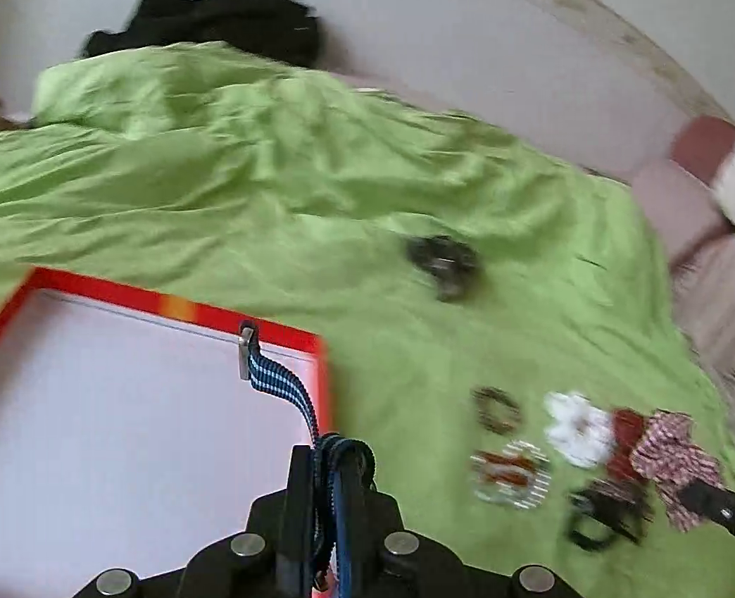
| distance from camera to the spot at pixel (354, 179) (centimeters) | 58.2 |
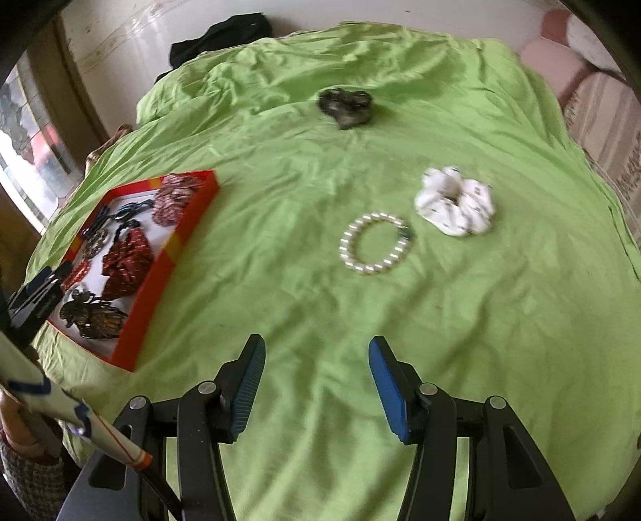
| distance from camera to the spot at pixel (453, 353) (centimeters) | 15.6 |
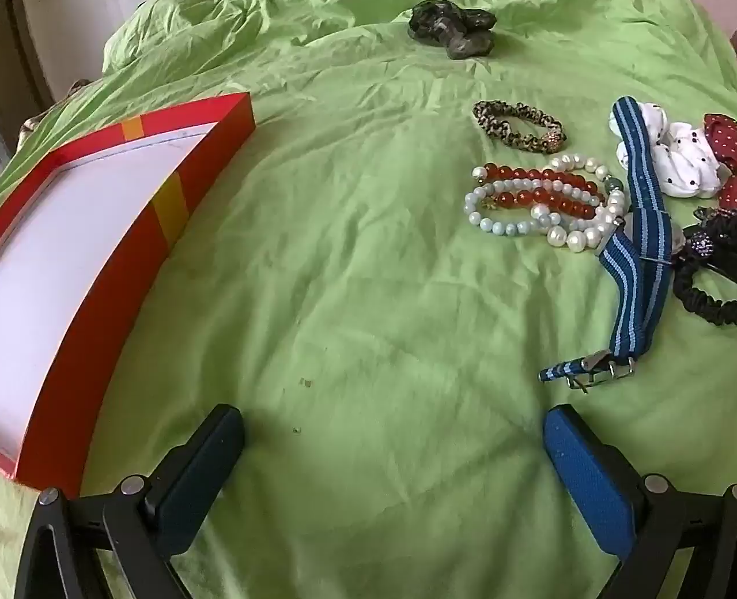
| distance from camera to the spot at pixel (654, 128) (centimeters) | 15.1 |
